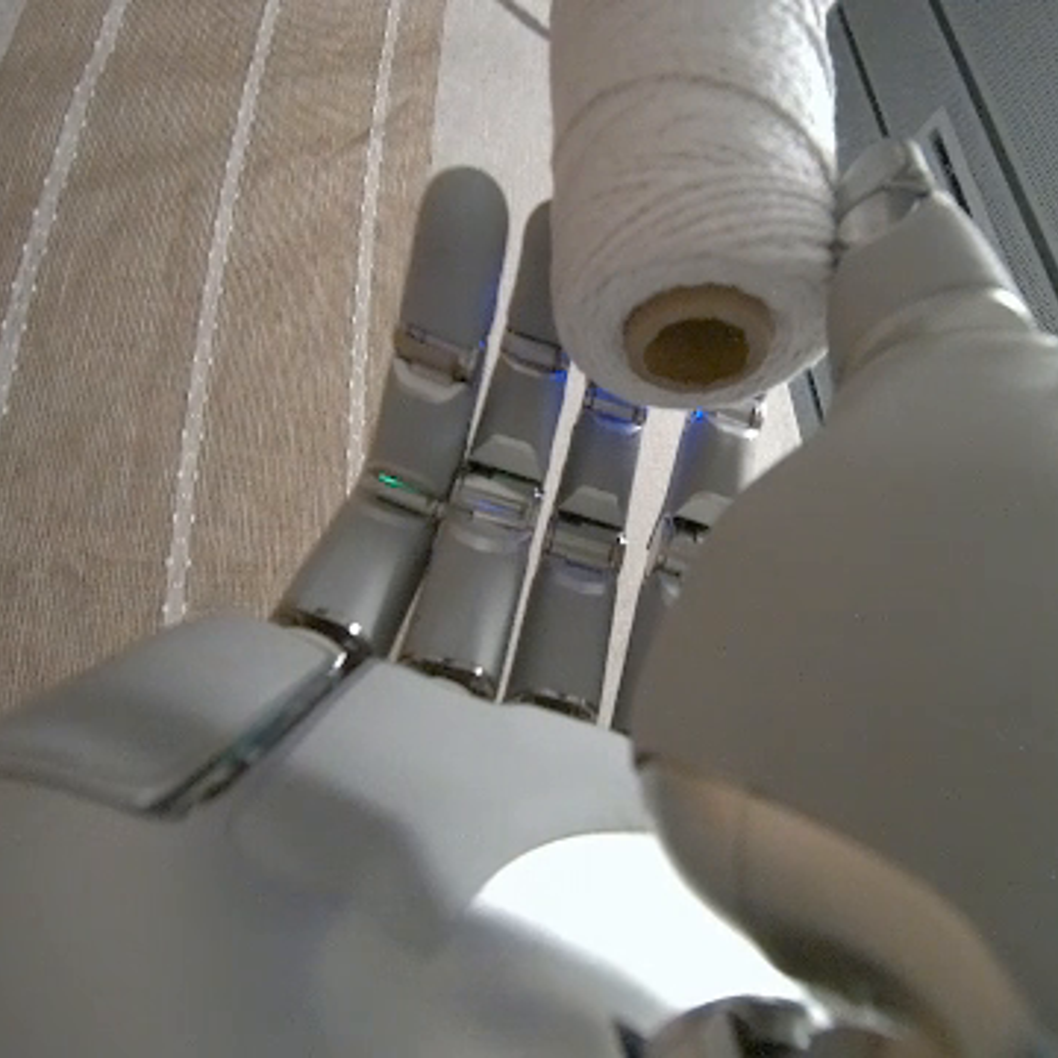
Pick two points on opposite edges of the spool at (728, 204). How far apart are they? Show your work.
Physical span ~ 4.2 cm
Edges: (551, 204), (836, 204)
Apparent span = 836 - 551 = 285 px
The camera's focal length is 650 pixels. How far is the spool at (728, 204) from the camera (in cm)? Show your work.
Depth = focal length * physical span / apparent span = 650 * 4.2 / 285 = 9.6 cm
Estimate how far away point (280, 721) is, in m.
0.066
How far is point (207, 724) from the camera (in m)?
0.061
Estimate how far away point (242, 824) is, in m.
0.055
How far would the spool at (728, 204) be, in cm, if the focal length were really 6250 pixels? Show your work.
Depth = focal length * physical span / apparent span = 6250 * 4.2 / 285 = 92.1 cm
